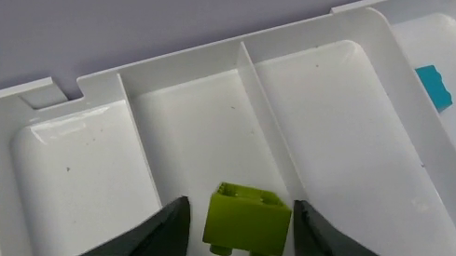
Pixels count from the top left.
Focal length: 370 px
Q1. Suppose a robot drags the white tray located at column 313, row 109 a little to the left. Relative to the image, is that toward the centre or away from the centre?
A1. Toward the centre

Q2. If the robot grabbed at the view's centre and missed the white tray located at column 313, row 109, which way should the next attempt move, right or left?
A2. Right

